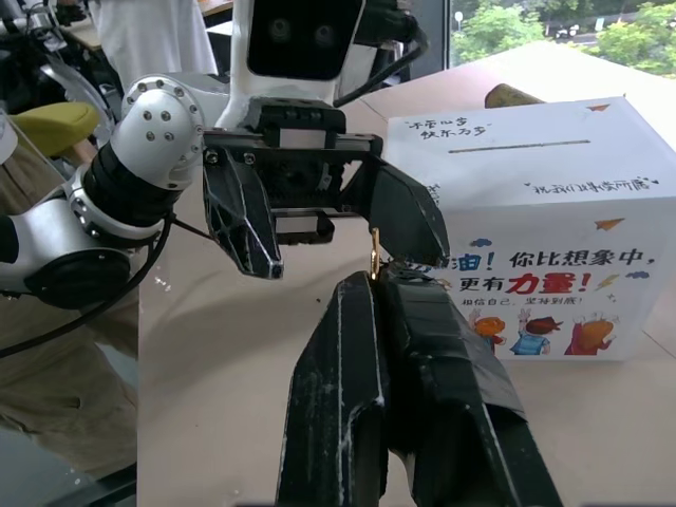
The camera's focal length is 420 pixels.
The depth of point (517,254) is 25.9 centimeters.
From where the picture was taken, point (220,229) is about 14.3 centimeters away.
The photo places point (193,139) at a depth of 25.1 centimeters.
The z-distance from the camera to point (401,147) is 28.8 centimeters.
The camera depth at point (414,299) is 7.4 centimeters.
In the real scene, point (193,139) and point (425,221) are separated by 16.8 centimeters, point to point.
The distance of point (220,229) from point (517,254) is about 19.3 centimeters.
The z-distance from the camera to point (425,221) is 14.2 centimeters.
